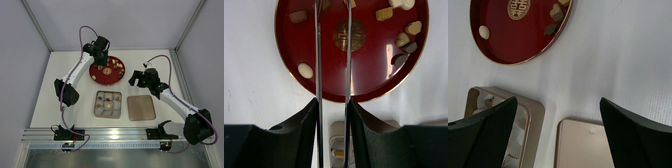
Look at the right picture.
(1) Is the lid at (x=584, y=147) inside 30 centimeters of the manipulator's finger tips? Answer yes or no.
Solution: yes
